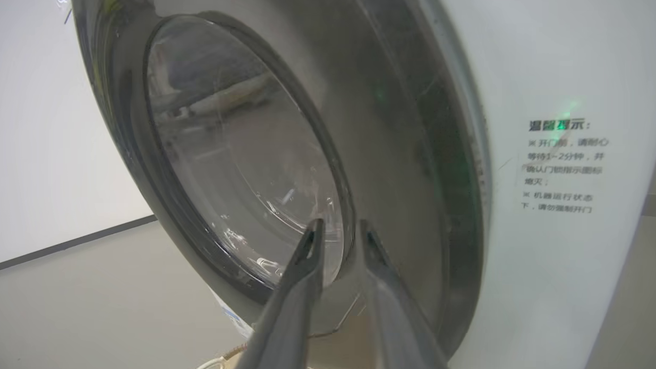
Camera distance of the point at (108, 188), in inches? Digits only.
44.1
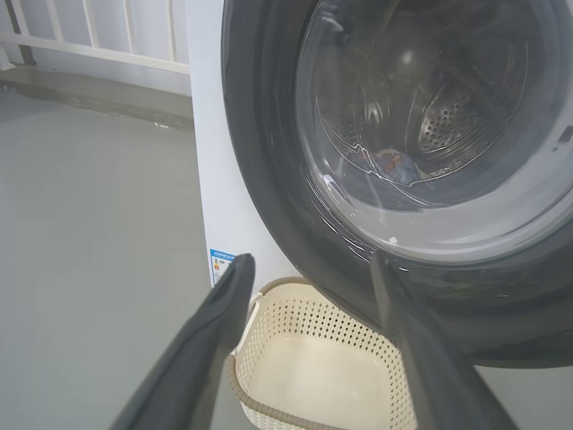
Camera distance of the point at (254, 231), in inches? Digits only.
19.5
